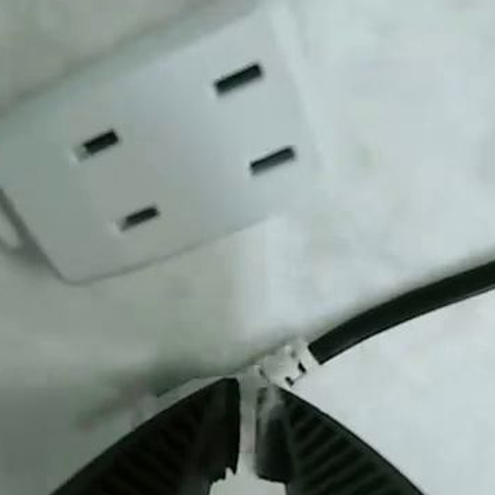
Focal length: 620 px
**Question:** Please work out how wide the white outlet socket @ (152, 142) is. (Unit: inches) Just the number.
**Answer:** 1.3

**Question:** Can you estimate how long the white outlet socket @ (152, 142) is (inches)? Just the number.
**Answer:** 2.1

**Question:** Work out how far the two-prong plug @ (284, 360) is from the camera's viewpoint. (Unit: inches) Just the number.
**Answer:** 5.4

